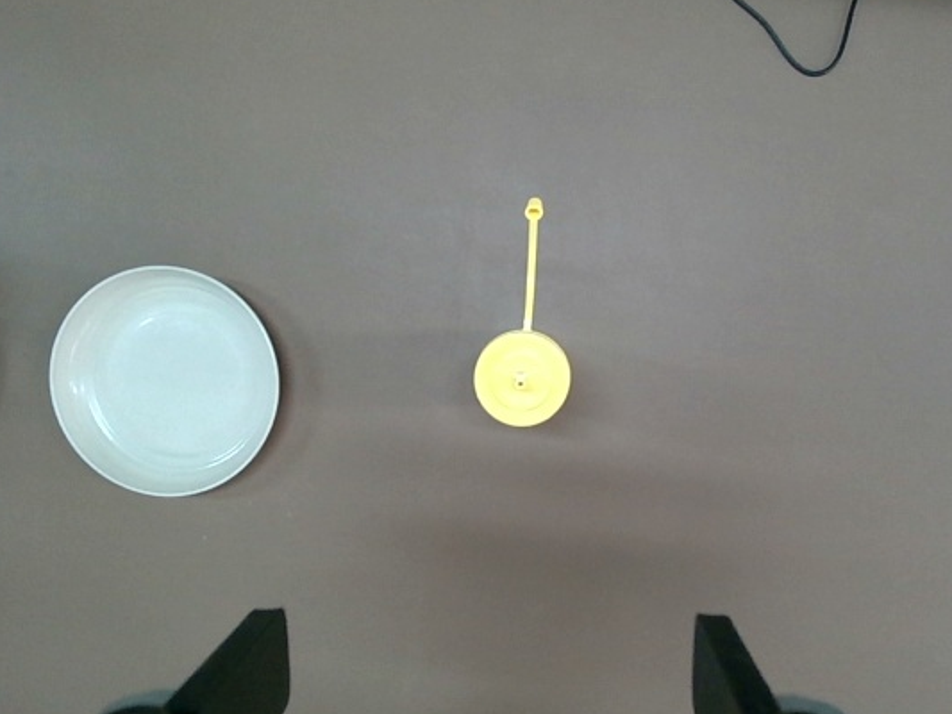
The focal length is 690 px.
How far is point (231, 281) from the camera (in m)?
0.603
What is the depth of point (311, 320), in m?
0.605
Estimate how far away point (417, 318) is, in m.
0.604
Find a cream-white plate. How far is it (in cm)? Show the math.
Position in the image: (163, 363)
Endpoints: (165, 266), (165, 495)
Size in pixels = 495 - 266 = 229 px
Real size ~ 19.7 cm
Distance from the camera = focal length * real size / size in pixels = 690 * 19.7 / 229 = 59.4 cm
